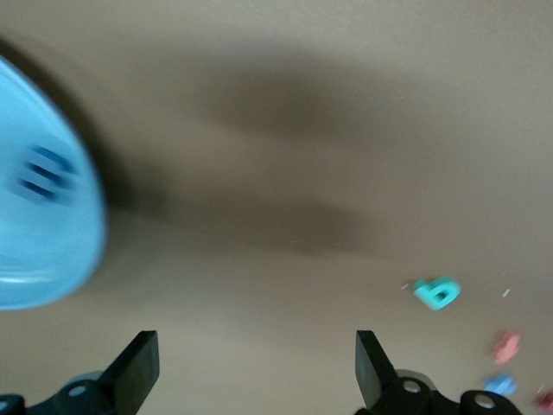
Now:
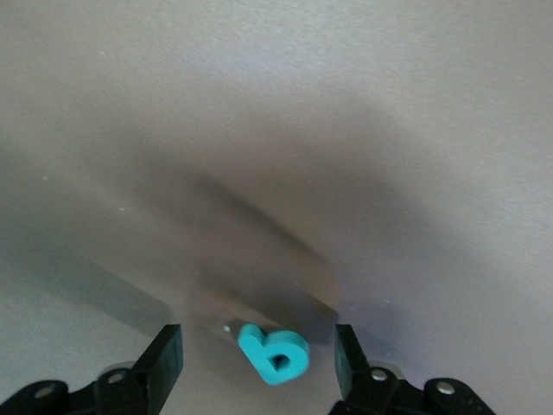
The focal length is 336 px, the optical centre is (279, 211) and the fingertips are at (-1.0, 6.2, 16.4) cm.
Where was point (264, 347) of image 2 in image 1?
[431, 290]
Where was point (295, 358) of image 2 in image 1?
[451, 291]
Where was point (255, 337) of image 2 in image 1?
[424, 286]
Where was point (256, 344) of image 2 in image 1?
[428, 290]
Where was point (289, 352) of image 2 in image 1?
[448, 288]
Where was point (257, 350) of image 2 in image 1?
[429, 292]
